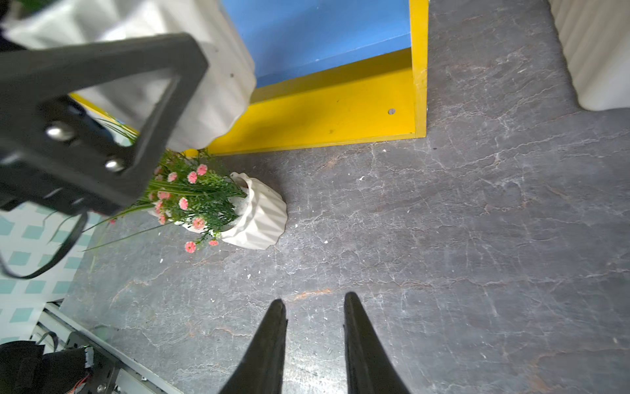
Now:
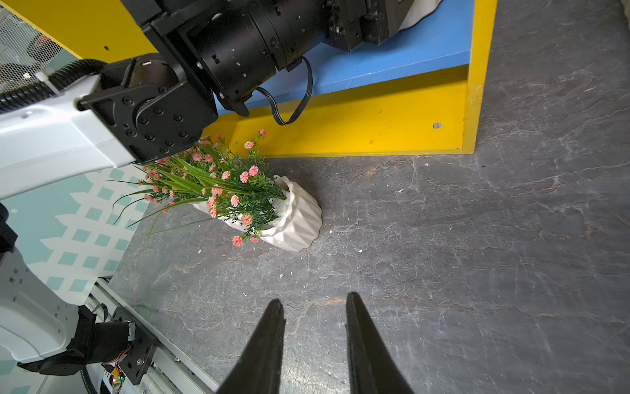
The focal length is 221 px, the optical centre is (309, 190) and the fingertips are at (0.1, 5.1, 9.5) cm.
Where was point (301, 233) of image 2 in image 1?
[265, 231]
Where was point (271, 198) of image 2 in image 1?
[230, 197]
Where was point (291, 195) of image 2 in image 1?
[250, 192]
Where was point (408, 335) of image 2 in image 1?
[374, 319]
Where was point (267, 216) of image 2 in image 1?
[227, 216]
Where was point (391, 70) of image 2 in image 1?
[338, 56]
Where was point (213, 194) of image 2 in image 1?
[159, 199]
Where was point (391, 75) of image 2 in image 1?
[339, 61]
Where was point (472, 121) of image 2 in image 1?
[421, 105]
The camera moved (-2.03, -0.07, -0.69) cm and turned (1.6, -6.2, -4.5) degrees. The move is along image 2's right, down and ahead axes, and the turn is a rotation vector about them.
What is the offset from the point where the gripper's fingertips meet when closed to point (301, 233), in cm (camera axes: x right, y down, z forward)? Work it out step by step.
Match in image 1: (265, 231)
Lens distortion: small
Without the rotation = (265, 231) rotated by (-1.6, 6.2, 4.5) degrees = (286, 234)
Disparity in x = 286 - 301 = -15 px
Pixels from centre = 286 - 309 = -23 px
Depth = (focal length * move right - pixels from centre * move ahead) / disparity = (221 * (-2.03) - (-23) * (-0.69)) / (-15) = (-448.63 - 15.87) / (-15) = -464.5 / (-15) = 31.0 cm
Right of the camera: about -1.1 cm
Down from the camera: about 5.6 cm
From the fingertips = (right, down, depth) - fingertips = (-1.1, 5.6, 31.0) - (0.1, 5.1, 9.5) = (-1.2, 0.5, 21.5) cm
Between the fingers? no
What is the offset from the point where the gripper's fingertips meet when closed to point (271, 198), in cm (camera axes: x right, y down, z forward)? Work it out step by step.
Match in image 1: (230, 197)
Lens distortion: small
Without the rotation = (230, 197) rotated by (-1.6, 6.2, 4.5) degrees = (255, 198)
Disparity in x = 255 - 271 = -16 px
Pixels from centre = 255 - 309 = -54 px
Depth = (focal length * move right - pixels from centre * move ahead) / disparity = (221 * (-2.03) - (-54) * (-0.69)) / (-16) = (-448.63 - 37.26) / (-16) = -485.89 / (-16) = 30.4 cm
Right of the camera = (x - centre x) * depth / focal length = (271 - 309) * 30.4 / 221 = -5.2 cm
Down from the camera = (y - centre y) * depth / focal length = (198 - 190) * 30.4 / 221 = 1.1 cm
From the fingertips = (right, down, depth) - fingertips = (-5.2, 1.1, 30.4) - (0.1, 5.1, 9.5) = (-5.3, -4.0, 20.9) cm
Between the fingers? no
